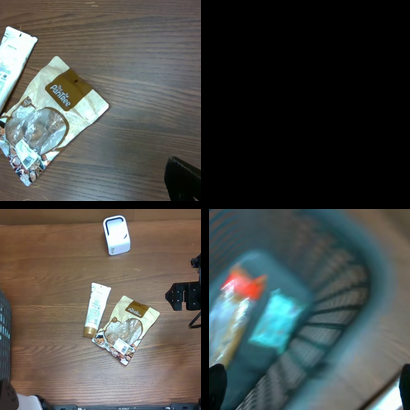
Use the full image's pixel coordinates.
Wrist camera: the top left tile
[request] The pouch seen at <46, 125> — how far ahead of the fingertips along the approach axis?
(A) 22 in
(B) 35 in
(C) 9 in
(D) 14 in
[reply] C
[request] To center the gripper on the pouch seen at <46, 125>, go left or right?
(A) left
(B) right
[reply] A
